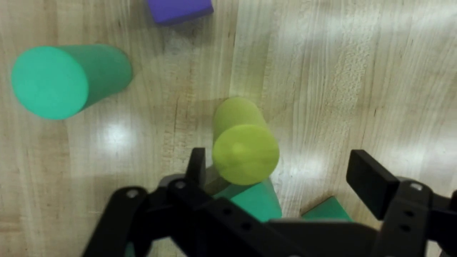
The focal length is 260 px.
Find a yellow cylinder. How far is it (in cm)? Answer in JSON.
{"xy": [245, 145], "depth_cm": 14.5}
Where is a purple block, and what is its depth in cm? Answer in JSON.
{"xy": [173, 11], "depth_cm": 15.8}
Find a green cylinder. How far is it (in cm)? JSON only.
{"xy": [65, 76], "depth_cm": 13.3}
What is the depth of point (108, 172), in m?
0.236
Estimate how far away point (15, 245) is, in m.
0.261
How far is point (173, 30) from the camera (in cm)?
20.0
